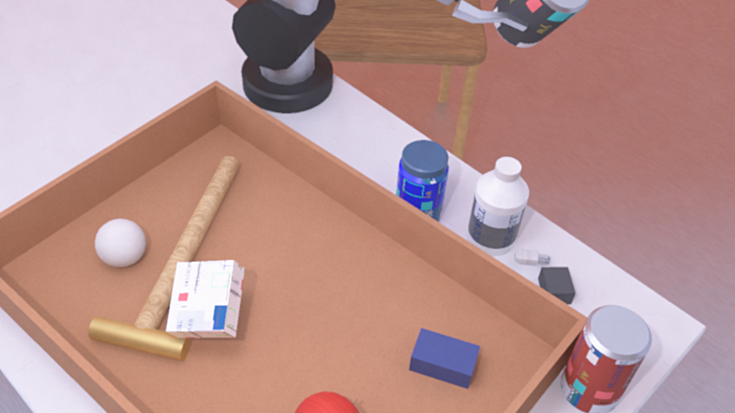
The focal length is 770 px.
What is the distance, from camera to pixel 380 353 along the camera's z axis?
0.885 metres

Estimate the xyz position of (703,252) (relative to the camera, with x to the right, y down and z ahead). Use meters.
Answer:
(0.849, 0.115, 1.955)

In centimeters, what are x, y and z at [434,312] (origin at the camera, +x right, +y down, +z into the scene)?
(8.1, 12.7, 92.6)

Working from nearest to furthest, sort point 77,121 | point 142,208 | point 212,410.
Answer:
point 212,410 → point 142,208 → point 77,121

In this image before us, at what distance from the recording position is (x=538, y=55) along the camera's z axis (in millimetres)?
2483

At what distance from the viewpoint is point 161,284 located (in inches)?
35.74

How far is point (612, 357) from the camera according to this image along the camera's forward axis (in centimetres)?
76.0

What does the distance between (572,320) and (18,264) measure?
66.5 centimetres

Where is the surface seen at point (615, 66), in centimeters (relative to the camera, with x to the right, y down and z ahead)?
(78.8, -44.6, 245.8)

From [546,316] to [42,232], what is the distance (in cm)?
62.5

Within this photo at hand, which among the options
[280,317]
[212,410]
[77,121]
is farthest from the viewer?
[77,121]

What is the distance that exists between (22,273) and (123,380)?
20.9 cm

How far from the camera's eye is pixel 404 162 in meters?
0.944

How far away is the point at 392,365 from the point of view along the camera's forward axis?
87.5 cm

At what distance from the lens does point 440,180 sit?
95.0cm

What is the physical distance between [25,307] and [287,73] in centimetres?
50.1

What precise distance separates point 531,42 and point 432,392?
0.439 m

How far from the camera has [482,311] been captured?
92.9 centimetres

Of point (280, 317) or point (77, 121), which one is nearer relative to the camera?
point (280, 317)

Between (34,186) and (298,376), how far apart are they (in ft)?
1.529

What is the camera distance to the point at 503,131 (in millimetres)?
2231

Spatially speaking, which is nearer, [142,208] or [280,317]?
[280,317]

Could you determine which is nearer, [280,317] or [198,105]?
[280,317]
